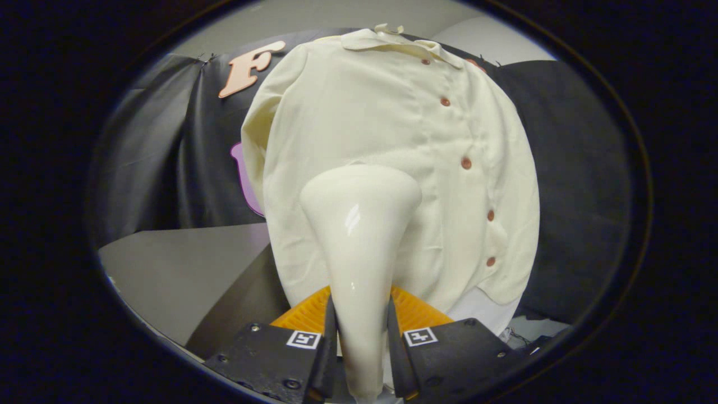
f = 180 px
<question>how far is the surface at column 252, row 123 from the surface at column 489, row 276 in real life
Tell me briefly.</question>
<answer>Around 0.389 m.</answer>
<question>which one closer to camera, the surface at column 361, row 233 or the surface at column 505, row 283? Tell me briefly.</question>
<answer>The surface at column 361, row 233, I think.</answer>
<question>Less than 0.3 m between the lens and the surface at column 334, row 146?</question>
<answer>Yes</answer>
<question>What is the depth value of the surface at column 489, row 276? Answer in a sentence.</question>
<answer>It's roughly 0.208 m from the lens.</answer>
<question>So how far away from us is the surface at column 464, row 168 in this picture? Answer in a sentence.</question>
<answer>It's roughly 0.197 m from the lens.</answer>
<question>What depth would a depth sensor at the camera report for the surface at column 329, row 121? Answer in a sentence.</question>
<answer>The surface at column 329, row 121 sits about 0.172 m away.</answer>
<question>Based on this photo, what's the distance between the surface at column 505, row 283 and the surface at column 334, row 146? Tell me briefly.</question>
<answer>Estimated: 0.333 m.</answer>
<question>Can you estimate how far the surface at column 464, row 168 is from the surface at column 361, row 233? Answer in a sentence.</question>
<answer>It's about 0.168 m.</answer>
